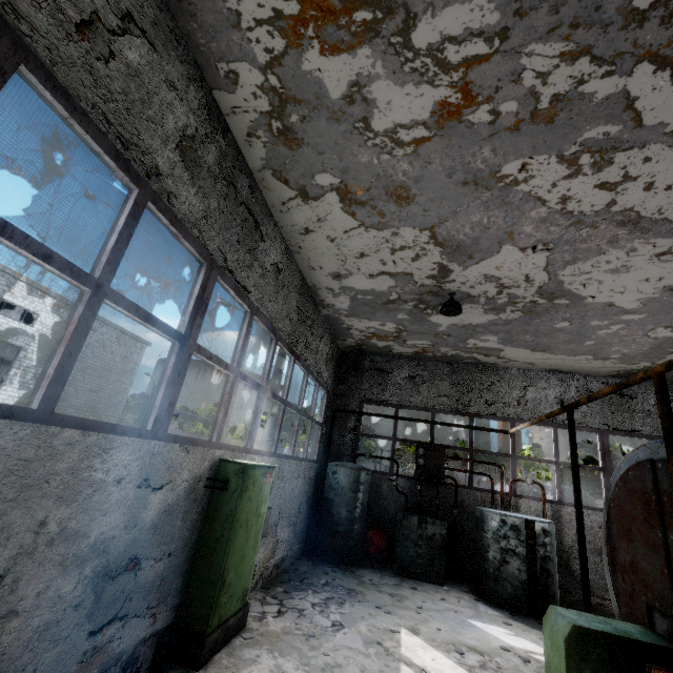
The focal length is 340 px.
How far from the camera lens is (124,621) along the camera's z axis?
3650 mm

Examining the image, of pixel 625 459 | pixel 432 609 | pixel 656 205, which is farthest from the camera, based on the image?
pixel 432 609

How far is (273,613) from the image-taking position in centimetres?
609

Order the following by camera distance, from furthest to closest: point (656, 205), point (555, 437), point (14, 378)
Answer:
point (14, 378), point (555, 437), point (656, 205)

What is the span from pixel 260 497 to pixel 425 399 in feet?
26.4

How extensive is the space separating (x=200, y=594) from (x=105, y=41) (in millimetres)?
6311

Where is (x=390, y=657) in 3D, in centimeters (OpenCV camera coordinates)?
(85, 506, 530)

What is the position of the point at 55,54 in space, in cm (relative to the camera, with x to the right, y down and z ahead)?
(-213, -214, 255)

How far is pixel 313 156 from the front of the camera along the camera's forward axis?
16.6 feet

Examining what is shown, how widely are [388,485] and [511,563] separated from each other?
402 cm

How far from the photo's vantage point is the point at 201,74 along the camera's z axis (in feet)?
13.6

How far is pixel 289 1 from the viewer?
133 inches

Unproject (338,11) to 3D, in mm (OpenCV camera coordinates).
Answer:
(16, -3289, 3400)

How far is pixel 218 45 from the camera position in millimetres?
3867

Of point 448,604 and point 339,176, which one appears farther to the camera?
point 448,604

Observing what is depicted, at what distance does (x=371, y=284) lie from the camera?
8.29m

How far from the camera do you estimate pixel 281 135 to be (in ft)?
15.8

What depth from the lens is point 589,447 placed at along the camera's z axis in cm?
3606

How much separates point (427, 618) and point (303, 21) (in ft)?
33.1

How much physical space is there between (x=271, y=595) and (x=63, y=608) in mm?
4959

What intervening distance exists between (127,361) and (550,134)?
36289 millimetres

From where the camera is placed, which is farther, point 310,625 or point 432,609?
point 432,609

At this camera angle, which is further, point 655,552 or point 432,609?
point 432,609
